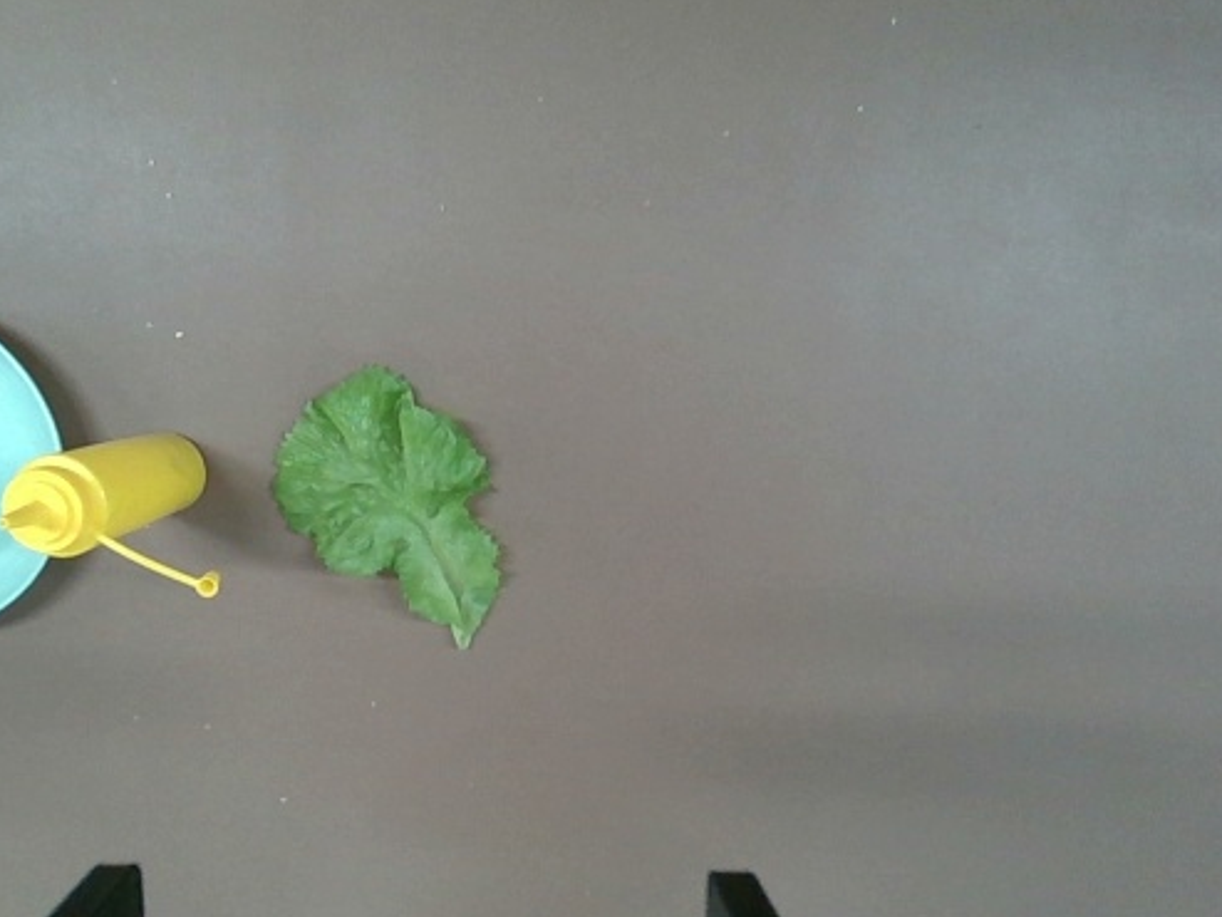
Question: Suppose the picture is reflected across a vertical line. Would the green lettuce leaf then sit to the left or right of the yellow squeeze bottle seen at (75, 501)?
Answer: left

Question: Which half of the picture (left or right) would you mask so that the yellow squeeze bottle seen at (75, 501) disappears?
Answer: left

